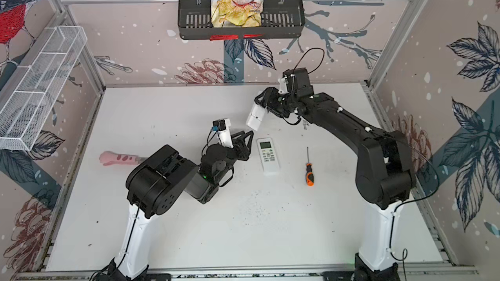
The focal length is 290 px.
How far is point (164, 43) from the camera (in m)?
1.128
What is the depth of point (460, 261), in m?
0.826
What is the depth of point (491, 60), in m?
0.707
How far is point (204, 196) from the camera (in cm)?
75.5
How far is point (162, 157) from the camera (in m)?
0.611
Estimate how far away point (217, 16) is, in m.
0.903
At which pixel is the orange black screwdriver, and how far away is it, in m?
(310, 177), 0.946 m
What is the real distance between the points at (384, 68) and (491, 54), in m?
0.485
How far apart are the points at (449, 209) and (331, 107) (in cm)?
56.3
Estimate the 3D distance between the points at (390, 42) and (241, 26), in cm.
63.2
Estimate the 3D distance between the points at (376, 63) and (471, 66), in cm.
43.9
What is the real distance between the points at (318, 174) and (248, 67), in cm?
52.5
